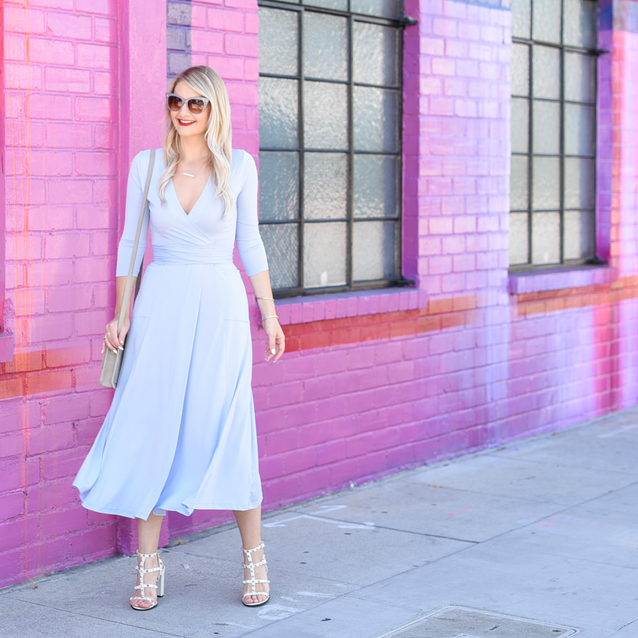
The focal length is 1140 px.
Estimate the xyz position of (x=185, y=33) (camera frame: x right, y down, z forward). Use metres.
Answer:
(-0.64, -1.36, 5.44)

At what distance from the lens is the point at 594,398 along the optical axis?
29.4 feet

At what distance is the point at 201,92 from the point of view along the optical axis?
429 cm

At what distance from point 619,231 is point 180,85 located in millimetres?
5662

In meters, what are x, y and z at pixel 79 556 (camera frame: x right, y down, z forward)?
(-1.06, 1.05, 5.05)

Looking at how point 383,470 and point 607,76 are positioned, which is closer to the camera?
point 383,470

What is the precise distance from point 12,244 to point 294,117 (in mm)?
2175

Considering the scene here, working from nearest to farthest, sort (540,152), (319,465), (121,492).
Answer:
(121,492) < (319,465) < (540,152)

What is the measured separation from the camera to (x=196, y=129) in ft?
14.2

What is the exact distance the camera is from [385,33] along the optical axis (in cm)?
699

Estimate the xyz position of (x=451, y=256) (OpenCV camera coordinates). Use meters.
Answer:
(0.85, -0.40, 7.34)

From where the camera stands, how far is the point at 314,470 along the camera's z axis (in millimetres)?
6359

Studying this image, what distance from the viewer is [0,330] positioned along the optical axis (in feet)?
15.5

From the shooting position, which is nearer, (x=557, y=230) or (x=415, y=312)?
(x=415, y=312)

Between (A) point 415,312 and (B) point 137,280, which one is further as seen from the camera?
(A) point 415,312

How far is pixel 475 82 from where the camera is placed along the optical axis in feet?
24.5

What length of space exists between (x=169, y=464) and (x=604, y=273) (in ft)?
17.7

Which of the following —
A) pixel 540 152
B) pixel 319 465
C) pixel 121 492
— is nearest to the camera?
pixel 121 492

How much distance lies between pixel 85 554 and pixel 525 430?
3.97m

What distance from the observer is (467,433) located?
7.56 meters

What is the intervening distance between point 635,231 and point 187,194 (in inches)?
231

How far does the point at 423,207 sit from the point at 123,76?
257 cm

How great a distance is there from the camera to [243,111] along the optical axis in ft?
19.0
